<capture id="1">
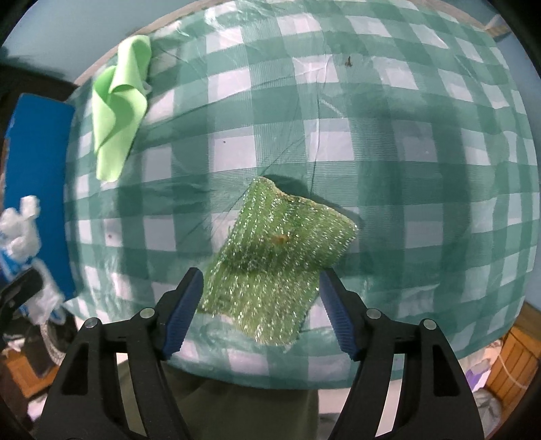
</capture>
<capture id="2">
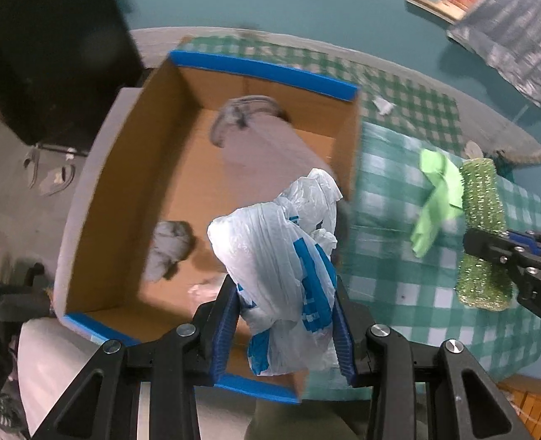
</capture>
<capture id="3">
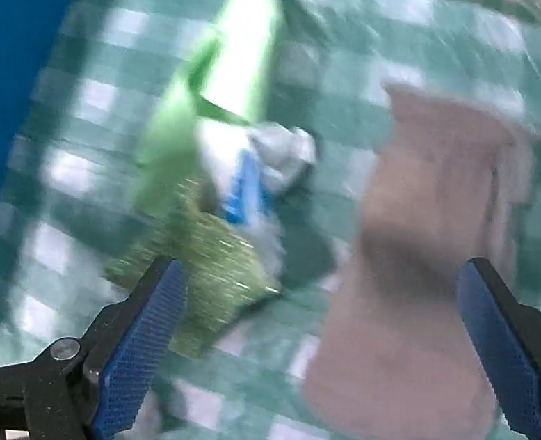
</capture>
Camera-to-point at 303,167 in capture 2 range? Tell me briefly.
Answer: The depth is 21.3 centimetres.
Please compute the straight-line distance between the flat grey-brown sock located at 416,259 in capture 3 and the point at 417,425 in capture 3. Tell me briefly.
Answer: About 10.1 centimetres, straight-line.
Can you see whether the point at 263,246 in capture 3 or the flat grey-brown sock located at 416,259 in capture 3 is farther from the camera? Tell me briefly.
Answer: That's the point at 263,246 in capture 3.
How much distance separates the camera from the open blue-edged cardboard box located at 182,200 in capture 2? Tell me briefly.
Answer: About 31.3 centimetres.
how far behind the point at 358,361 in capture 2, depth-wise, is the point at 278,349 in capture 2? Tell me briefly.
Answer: The gap is 4.1 centimetres.
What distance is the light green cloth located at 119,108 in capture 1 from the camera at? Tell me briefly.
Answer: Around 13.8 centimetres.
